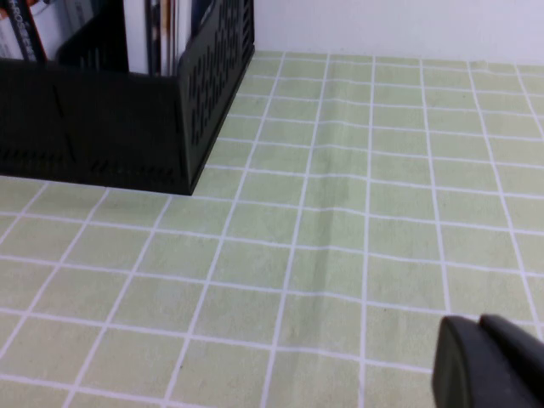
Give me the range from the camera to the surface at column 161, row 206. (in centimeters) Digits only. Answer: 37.5
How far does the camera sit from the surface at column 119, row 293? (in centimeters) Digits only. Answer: 31.4
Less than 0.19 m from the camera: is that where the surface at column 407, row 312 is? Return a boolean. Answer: False
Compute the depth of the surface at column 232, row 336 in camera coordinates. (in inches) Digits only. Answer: 11.5
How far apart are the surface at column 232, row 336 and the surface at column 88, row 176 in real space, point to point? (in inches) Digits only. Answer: 6.9
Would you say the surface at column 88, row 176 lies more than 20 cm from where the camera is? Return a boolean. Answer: True
